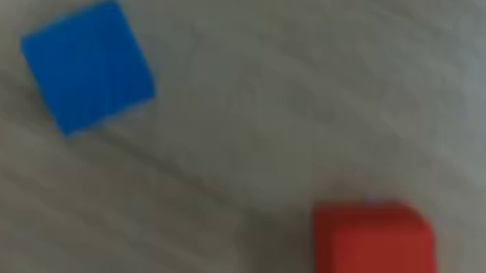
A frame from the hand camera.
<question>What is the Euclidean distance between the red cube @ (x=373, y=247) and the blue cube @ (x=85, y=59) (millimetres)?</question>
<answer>Roughly 83 millimetres</answer>
